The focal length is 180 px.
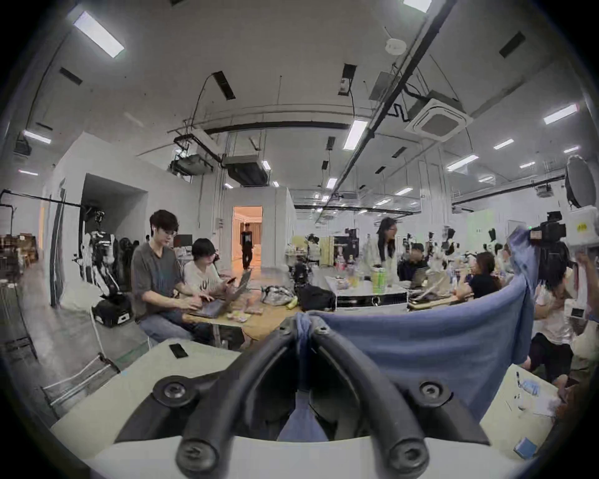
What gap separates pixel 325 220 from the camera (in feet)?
28.761

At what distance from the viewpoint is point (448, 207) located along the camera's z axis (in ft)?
16.794

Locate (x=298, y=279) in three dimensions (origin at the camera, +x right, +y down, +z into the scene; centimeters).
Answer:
(-1.6, 55.9, 246.9)

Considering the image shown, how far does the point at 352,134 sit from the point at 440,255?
12.011ft

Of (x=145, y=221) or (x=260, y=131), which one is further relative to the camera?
(x=260, y=131)

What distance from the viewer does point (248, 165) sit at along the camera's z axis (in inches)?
186.03

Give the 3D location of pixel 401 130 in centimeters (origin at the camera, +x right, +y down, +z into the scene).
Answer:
(368.1, -398.8, 496.3)

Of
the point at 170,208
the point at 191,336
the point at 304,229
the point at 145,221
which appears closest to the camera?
the point at 191,336

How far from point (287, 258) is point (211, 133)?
4559mm

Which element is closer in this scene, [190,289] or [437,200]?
[190,289]

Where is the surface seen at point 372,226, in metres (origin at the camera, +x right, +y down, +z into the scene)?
(3.557, -0.648, 8.291)

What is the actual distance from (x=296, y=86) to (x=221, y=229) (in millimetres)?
5201

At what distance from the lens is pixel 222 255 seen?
5.900 m

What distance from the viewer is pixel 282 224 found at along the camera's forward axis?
20.338ft

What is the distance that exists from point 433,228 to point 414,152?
331.6 cm

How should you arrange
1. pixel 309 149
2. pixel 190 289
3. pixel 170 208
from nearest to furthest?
pixel 190 289
pixel 170 208
pixel 309 149

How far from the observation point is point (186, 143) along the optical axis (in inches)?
156.42

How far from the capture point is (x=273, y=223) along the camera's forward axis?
616.5cm

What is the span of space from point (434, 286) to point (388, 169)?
8.440 meters

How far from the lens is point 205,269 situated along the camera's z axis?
5.014 feet

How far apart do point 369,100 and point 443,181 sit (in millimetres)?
4133

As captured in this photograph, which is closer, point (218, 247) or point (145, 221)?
point (145, 221)

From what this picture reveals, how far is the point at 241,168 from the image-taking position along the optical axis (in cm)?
482.5
